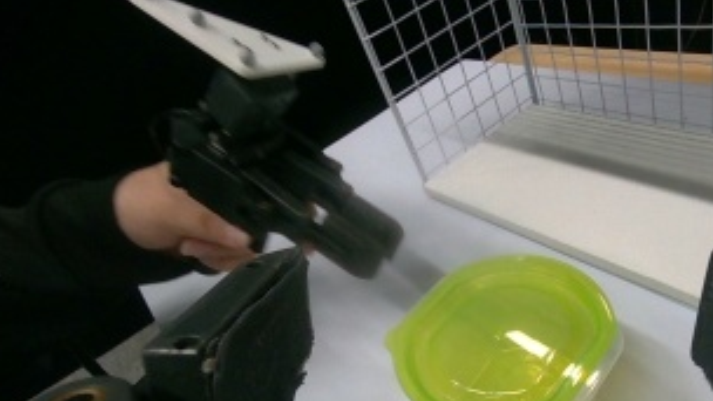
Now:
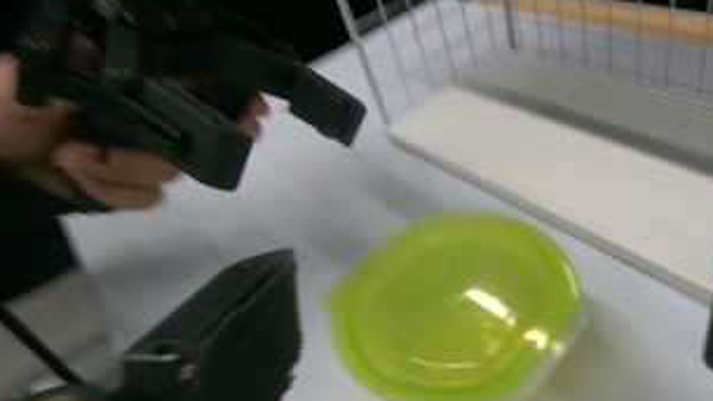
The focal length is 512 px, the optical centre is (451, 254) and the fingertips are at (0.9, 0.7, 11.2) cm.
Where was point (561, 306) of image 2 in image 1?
[599, 336]
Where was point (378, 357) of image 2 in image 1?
[437, 388]
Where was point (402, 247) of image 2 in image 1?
[452, 289]
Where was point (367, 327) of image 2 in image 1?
[425, 362]
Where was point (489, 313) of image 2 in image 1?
[534, 346]
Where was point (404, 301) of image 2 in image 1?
[457, 338]
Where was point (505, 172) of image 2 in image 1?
[538, 217]
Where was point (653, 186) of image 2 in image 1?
[678, 221]
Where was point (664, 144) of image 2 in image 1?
[685, 181]
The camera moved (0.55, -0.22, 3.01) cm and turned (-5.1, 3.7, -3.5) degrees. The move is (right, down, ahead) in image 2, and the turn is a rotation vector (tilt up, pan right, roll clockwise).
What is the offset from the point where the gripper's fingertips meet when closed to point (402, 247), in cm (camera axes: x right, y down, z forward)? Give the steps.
Match in image 1: (452, 289)
Lens distortion: small
With the camera's turn undone = (452, 289) rotated by (5.1, -3.7, 3.5) degrees = (418, 242)
Disparity in x = 418 − 402 = 16 px
Pixels from centre = 418 − 451 = -33 px
Depth = (focal length × move right − pixels from centre × move ahead) / disparity = (512 × 0.55 − (-33) × 3.01) / 16 = (281.6 − (-99.33)) / 16 = 380.93 / 16 = 23.8 cm
Right of the camera = (x − centre x) × depth / focal length = (402 − 451) × 23.8 / 512 = -2.3 cm
Down from the camera = (y − centre y) × depth / focal length = (247 − 254) × 23.8 / 512 = -0.3 cm
From the fingertips = (right, down, depth) − fingertips = (-2.3, -0.3, 23.8) − (0.9, 0.7, 11.2) = (-3.2, -1.0, 12.6) cm
Between the fingers? no
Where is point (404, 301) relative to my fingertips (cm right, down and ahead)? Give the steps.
Match in image 1: (457, 338)
Lens distortion: small
With the camera's turn undone = (457, 338) rotated by (5.1, -3.7, 3.5) degrees = (420, 291)
Disparity in x = 420 − 404 = 16 px
Pixels from centre = 420 − 451 = -31 px
Depth = (focal length × move right − pixels from centre × move ahead) / disparity = (512 × 0.55 − (-31) × 3.01) / 16 = (281.6 − (-93.31)) / 16 = 374.91 / 16 = 23.4 cm
Right of the camera = (x − centre x) × depth / focal length = (404 − 451) × 23.4 / 512 = -2.1 cm
Down from the camera = (y − centre y) × depth / focal length = (301 − 254) × 23.4 / 512 = 2.1 cm
From the fingertips = (right, down, depth) − fingertips = (-2.1, 2.1, 23.4) − (0.9, 0.7, 11.2) = (-3.0, 1.4, 12.2) cm
Between the fingers? no
